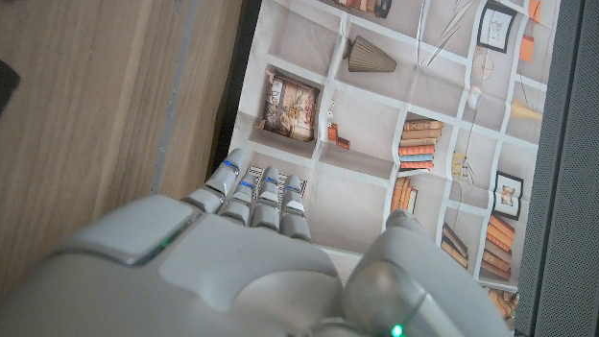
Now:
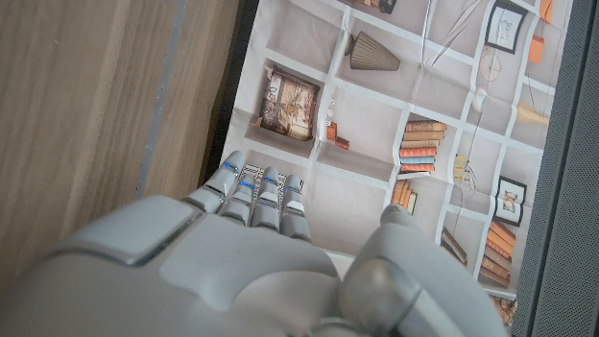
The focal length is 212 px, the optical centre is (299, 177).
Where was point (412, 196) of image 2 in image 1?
[412, 193]
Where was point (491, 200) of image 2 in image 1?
[490, 194]
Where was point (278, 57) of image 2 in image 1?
[279, 62]
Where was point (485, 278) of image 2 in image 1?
[486, 272]
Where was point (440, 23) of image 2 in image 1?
[433, 25]
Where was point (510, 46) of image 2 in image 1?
[501, 46]
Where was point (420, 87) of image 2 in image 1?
[417, 87]
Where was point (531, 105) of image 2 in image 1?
[524, 101]
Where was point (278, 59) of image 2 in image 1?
[279, 64]
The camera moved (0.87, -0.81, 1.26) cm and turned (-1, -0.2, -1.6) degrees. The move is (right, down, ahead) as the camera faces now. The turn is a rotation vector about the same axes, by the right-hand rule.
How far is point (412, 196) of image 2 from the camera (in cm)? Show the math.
Same point in image 1: (412, 193)
Lens distortion: small
With the camera's turn undone = (412, 193) rotated by (1, 0.2, 1.6) degrees = (412, 192)
Parallax in y = 192 − 196 = -4 px, too small to triangulate
Estimated depth ≈ 51.2 cm
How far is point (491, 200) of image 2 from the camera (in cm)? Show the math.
Same point in image 1: (490, 194)
Lens distortion: small
With the camera's turn undone = (490, 194) rotated by (1, 0.2, 1.6) degrees = (491, 196)
Parallax in y = 196 − 200 = -4 px, too small to triangulate
Estimated depth ≈ 55.7 cm
